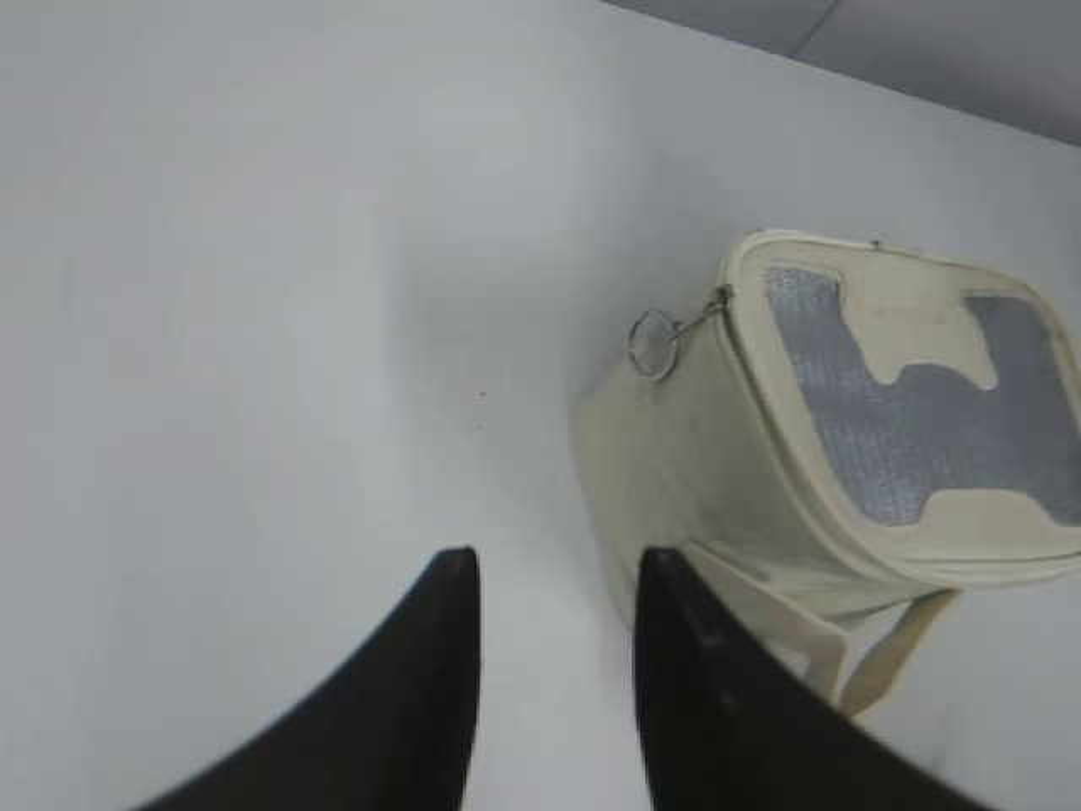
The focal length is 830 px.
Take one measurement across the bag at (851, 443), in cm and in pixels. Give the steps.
Actual size: about 23.3 cm
Edges: (617, 602), (1049, 309)
Size in the image = sqrt((1049 - 617)^2 + (602 - 309)^2) = 522 px
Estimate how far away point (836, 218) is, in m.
0.557
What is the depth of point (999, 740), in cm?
41.5
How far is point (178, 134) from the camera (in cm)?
40.0
